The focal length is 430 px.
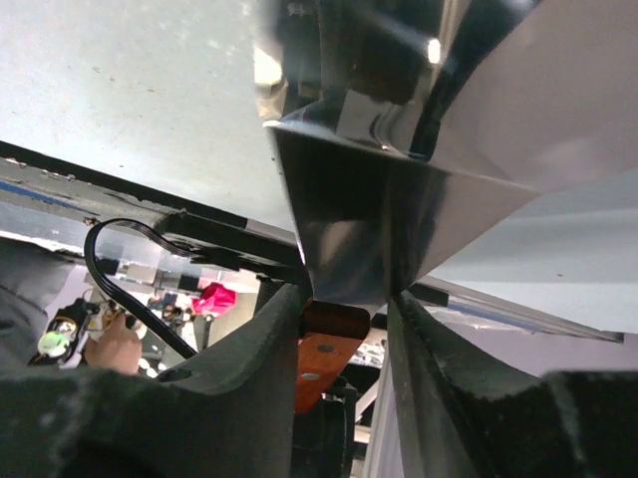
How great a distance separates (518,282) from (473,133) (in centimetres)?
17.8

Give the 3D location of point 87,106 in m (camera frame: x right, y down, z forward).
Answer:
(-0.059, -0.034, 0.112)

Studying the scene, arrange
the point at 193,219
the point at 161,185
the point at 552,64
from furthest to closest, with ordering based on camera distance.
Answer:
1. the point at 193,219
2. the point at 161,185
3. the point at 552,64

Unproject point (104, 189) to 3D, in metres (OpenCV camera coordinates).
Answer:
(-0.095, -0.022, 0.197)

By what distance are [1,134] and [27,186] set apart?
0.247 feet

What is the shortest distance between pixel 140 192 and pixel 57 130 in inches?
2.30

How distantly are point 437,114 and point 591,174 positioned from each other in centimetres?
4.0

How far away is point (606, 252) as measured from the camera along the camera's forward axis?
0.455 ft

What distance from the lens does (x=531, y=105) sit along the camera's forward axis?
2.46 inches

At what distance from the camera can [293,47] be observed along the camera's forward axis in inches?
2.58

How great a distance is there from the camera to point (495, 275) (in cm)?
21.5

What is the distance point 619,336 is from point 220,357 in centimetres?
42.3

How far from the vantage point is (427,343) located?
0.084m

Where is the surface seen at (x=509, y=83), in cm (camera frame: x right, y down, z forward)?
(2.7, -2.2, 5.9)

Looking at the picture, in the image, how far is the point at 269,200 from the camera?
164 millimetres

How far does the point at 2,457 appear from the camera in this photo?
31 millimetres

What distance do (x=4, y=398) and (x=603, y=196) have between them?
0.110 m

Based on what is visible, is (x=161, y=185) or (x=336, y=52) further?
(x=161, y=185)

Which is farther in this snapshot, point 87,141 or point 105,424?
point 87,141

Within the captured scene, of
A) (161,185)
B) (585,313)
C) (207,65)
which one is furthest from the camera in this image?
(585,313)

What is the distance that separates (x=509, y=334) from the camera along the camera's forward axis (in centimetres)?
49.1

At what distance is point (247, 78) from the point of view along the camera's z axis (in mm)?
82

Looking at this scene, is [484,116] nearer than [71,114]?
Yes
